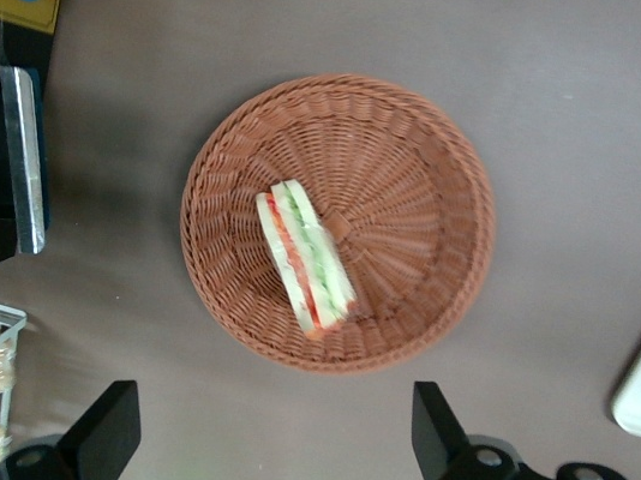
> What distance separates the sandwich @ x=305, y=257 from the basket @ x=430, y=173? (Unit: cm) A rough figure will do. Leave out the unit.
15
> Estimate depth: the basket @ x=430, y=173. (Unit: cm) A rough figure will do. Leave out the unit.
46
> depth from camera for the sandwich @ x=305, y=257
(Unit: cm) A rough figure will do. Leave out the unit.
41
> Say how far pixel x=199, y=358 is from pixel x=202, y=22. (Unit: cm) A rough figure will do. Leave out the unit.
36
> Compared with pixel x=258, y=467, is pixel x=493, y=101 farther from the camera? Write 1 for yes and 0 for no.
0
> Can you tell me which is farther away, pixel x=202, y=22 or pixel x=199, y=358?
pixel x=199, y=358
